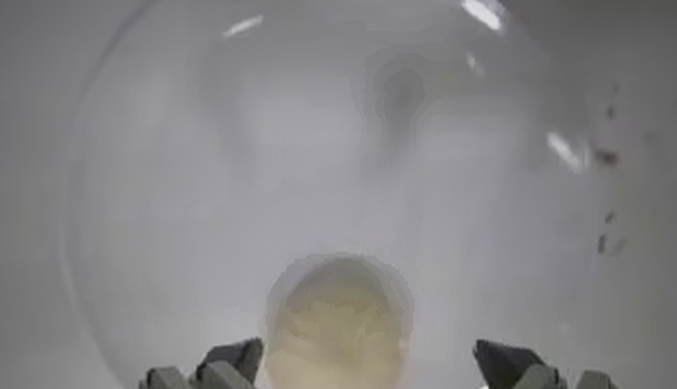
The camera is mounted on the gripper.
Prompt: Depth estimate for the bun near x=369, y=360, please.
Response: 34.4 centimeters

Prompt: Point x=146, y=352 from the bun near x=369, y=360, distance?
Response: 13.8 centimeters

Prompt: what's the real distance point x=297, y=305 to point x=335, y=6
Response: 18.6 centimeters

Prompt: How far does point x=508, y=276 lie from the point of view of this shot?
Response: 36.0 centimeters

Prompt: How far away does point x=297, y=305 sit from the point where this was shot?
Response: 34.7 centimeters

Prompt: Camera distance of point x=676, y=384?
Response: 36.9 centimeters

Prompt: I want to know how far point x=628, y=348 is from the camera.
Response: 36.8 centimeters

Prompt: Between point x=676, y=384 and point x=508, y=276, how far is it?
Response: 14.0 centimeters

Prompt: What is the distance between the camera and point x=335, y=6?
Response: 34.7 centimeters

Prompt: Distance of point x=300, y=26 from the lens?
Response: 34.9 centimeters

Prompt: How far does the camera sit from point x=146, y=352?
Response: 34.4 centimeters

